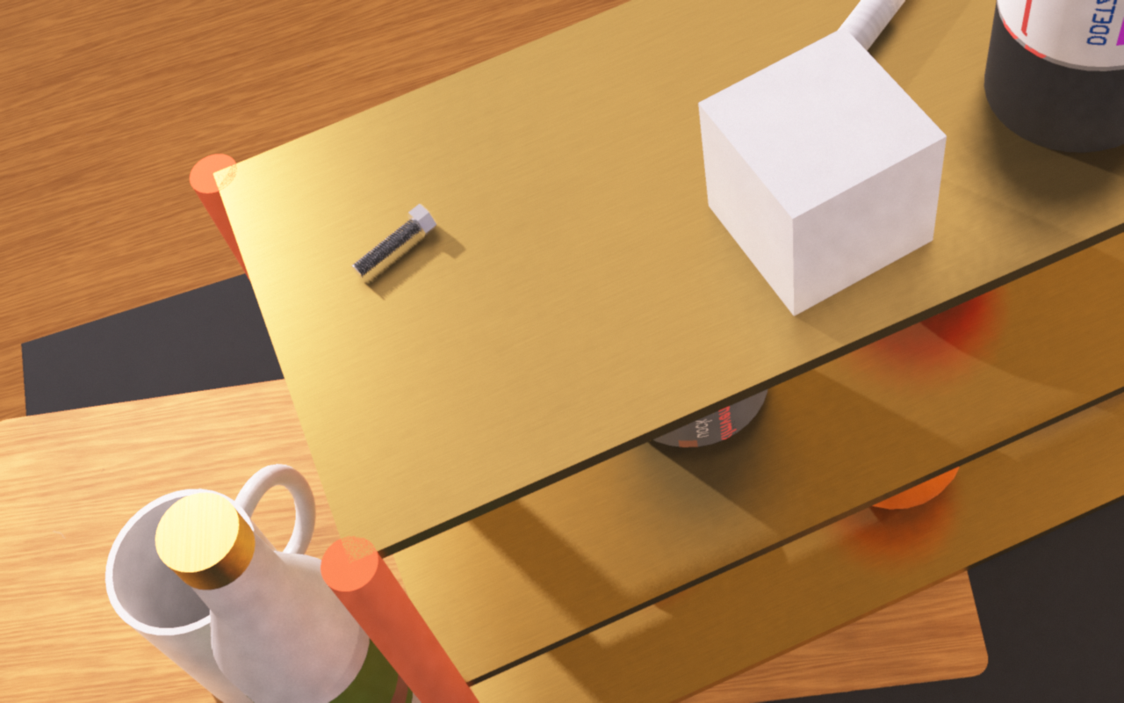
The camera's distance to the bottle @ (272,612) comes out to 21 inches.
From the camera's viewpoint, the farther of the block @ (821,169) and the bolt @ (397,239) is the bolt.
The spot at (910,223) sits 17 inches from the camera.
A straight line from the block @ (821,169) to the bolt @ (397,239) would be 6 inches long.
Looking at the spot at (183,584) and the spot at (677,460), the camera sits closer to the spot at (677,460).
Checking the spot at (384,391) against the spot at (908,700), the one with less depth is the spot at (384,391).
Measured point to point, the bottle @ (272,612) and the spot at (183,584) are 7 inches apart.
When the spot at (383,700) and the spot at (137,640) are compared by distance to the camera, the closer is the spot at (383,700).
